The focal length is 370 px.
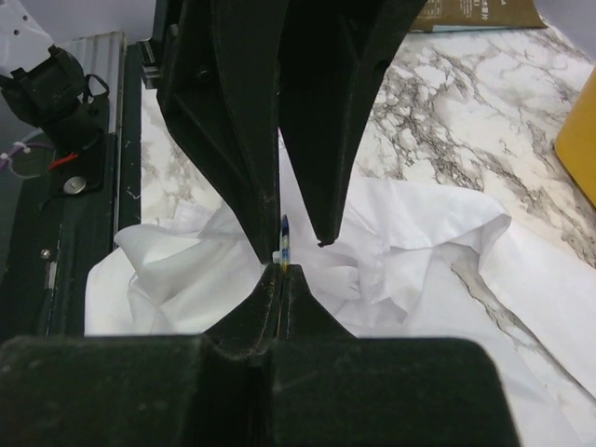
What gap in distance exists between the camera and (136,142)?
21.15 inches

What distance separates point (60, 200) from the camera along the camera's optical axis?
0.481 m

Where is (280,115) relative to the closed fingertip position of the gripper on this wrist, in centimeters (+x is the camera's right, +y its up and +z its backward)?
(-0.3, 7.1, -2.2)

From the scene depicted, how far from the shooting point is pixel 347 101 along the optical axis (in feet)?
0.436

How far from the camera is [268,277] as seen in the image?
0.418 feet

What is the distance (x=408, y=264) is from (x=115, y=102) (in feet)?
1.704

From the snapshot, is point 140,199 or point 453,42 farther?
point 453,42

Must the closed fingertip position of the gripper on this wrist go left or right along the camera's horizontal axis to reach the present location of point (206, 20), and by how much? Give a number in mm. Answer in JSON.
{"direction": "left", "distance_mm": 22}

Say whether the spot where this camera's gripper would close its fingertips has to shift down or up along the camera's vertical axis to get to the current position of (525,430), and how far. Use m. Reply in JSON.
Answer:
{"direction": "down", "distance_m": 0.150}

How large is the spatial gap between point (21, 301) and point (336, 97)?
44.6cm

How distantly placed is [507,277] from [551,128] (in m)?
0.256

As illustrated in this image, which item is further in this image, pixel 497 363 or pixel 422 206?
pixel 422 206

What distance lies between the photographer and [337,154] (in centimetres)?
14.4

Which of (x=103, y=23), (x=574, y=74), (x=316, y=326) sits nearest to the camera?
(x=316, y=326)

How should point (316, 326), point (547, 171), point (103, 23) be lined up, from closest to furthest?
1. point (316, 326)
2. point (547, 171)
3. point (103, 23)

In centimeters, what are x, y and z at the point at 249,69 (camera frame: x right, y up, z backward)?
(-1.5, 4.6, -10.7)

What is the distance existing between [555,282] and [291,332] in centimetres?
38.7

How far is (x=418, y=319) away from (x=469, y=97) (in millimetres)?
363

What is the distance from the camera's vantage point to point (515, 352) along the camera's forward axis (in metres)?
0.325

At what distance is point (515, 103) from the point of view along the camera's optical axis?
20.62 inches

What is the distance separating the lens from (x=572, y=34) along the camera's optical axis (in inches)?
23.44

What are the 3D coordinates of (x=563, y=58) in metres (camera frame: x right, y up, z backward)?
(0.415, 0.264, -0.569)

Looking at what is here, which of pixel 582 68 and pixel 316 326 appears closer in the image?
pixel 316 326

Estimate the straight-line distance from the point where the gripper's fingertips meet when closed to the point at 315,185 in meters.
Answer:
0.041

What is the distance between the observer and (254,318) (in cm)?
9.1

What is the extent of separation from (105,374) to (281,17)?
0.320 ft

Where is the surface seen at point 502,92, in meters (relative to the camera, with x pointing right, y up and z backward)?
(0.300, 0.197, -0.537)
